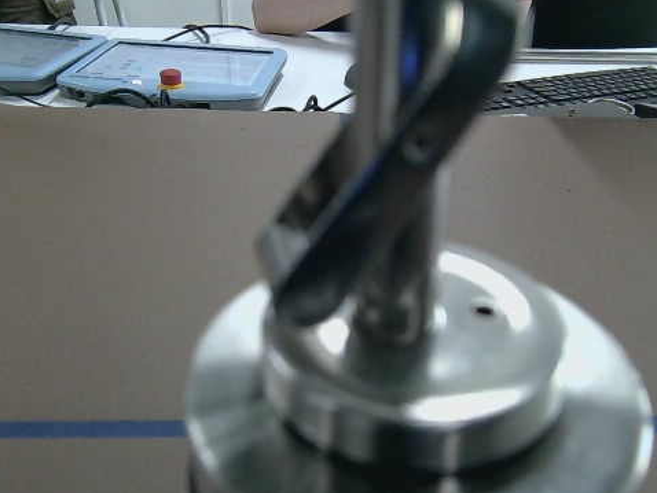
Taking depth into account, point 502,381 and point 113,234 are 35.4 cm apart.
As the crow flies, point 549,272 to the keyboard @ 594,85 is 67.9 cm.
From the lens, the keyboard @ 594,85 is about 98.7 cm away.
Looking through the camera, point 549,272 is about 41.9 cm away.
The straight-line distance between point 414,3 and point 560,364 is 8.1 cm.
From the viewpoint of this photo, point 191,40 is 113.1 cm away.
